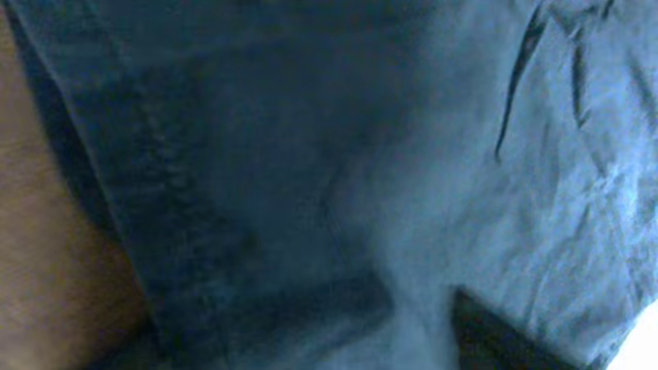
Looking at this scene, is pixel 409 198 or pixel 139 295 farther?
pixel 409 198

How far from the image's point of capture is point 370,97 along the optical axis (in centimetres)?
14.3

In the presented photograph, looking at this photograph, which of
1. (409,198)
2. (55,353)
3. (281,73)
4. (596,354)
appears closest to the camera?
(55,353)

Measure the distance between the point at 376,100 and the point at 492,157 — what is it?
0.08 meters

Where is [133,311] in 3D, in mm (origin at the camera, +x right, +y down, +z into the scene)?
(-55, 35, 93)

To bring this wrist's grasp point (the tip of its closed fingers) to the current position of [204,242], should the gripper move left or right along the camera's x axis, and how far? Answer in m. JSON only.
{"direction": "left", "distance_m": 0.038}

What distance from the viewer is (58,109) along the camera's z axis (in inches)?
3.52

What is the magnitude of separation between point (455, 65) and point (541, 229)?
110 millimetres

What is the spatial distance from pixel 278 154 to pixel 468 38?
0.13 m

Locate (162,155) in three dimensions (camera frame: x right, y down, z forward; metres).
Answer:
(-0.051, -0.009, 0.101)

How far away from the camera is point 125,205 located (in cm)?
9.5

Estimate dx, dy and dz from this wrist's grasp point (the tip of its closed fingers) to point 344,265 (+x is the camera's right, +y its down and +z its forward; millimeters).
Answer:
(7, -3, 32)

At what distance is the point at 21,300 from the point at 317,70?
0.375 feet

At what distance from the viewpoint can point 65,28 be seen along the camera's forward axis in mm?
91

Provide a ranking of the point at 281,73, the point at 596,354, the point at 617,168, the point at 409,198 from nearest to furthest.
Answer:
1. the point at 281,73
2. the point at 409,198
3. the point at 596,354
4. the point at 617,168

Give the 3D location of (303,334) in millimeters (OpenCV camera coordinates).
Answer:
(-9, 52, 116)

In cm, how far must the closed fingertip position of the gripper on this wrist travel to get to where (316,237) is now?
3.2

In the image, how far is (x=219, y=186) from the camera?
0.356 feet

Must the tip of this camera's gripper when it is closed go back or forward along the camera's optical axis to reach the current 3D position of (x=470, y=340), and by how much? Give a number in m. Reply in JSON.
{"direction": "back", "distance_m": 0.020}

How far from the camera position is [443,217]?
0.516 feet

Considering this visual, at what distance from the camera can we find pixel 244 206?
11.2cm

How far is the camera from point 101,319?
0.09 meters

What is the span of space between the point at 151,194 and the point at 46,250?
2.8 cm

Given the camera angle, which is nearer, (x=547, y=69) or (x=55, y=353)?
(x=55, y=353)

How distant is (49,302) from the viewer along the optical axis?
0.09 metres

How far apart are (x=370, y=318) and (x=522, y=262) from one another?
0.11 meters

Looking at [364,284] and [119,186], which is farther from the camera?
[364,284]
